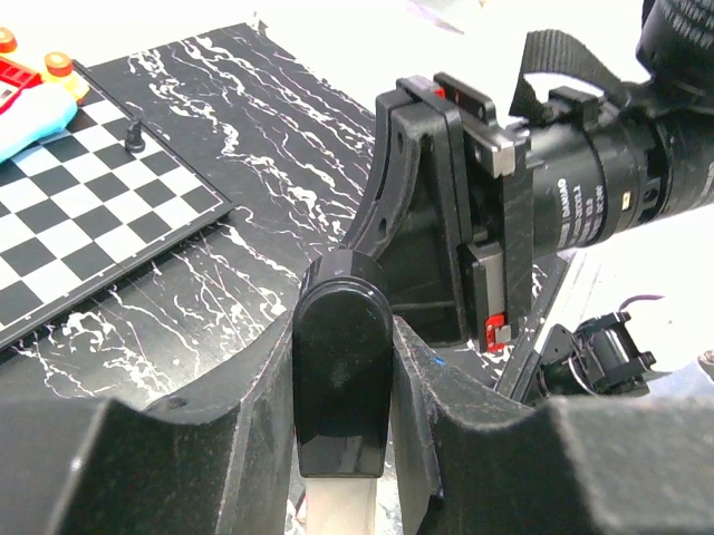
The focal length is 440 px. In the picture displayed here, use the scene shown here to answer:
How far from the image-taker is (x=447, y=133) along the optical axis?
0.138 m

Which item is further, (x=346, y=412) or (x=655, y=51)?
(x=655, y=51)

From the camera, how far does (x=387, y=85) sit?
0.770m

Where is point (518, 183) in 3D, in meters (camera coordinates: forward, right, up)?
(0.137, 0.053, 0.028)

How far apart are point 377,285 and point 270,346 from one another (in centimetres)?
3.2

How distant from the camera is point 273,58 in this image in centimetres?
77.3

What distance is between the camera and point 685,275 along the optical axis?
67.4 cm

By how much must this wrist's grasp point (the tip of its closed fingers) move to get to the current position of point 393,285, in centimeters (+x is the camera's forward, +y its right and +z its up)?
(2.9, 2.0, 1.2)

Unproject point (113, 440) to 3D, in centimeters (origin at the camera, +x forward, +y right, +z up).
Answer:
(3.9, -2.1, -1.5)

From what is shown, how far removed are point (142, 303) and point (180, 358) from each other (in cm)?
7.2

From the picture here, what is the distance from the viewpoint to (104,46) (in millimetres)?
629

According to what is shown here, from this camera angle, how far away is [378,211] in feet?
0.554

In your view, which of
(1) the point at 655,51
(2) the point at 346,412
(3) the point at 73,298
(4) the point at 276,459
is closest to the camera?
(4) the point at 276,459

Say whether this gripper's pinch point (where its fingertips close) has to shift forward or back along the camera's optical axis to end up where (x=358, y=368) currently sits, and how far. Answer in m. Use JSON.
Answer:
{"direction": "back", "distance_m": 0.032}

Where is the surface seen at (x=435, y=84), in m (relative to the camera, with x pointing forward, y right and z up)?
(0.164, 0.033, 0.071)

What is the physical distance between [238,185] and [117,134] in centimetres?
15.5

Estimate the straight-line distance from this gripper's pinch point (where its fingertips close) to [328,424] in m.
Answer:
0.036

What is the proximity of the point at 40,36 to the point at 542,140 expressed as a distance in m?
0.658

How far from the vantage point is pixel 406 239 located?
16.4 centimetres

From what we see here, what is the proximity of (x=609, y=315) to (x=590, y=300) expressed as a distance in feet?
0.803

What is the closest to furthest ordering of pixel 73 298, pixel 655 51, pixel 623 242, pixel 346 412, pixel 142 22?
pixel 346 412 → pixel 655 51 → pixel 73 298 → pixel 142 22 → pixel 623 242

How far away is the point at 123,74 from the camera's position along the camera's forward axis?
0.625m

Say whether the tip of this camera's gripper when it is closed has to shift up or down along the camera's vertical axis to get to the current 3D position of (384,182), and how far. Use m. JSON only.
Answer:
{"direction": "up", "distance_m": 0.053}

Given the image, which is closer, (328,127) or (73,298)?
(73,298)

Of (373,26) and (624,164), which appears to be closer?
(624,164)

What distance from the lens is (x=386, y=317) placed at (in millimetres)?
113

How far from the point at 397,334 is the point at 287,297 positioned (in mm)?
394
